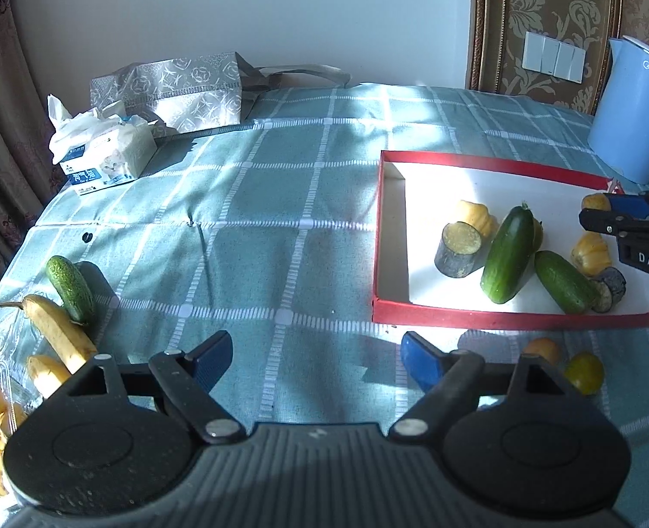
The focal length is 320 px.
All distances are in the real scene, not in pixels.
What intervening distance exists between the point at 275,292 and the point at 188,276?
8.9 centimetres

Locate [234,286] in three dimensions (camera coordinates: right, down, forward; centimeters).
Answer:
(-7.6, 1.9, 26.3)

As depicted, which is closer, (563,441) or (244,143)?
(563,441)

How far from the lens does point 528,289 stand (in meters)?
0.237

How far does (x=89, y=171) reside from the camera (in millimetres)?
362

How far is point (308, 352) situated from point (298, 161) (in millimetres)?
249

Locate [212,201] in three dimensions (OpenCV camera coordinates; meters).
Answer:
(-0.125, -0.070, 0.340)

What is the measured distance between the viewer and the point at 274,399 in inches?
7.77

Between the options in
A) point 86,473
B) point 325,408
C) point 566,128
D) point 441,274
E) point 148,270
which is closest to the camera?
point 86,473

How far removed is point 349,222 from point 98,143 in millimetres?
369

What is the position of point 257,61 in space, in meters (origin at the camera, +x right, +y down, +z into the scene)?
(-0.147, -0.450, 0.602)

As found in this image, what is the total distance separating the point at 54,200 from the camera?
0.402 metres

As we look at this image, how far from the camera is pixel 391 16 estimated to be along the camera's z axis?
494 millimetres

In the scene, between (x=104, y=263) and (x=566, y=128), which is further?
(x=566, y=128)

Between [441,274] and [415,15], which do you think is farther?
[415,15]

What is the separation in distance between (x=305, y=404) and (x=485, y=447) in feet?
0.528

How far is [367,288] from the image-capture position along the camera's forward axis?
255 mm

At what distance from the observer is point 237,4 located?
50.1 cm

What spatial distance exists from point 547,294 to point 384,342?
6.07 inches

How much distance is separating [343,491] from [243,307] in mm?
214

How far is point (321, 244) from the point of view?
288 mm

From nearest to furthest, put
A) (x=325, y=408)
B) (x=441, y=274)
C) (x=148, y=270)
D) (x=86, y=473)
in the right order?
(x=86, y=473), (x=325, y=408), (x=441, y=274), (x=148, y=270)

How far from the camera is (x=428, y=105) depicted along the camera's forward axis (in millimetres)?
465
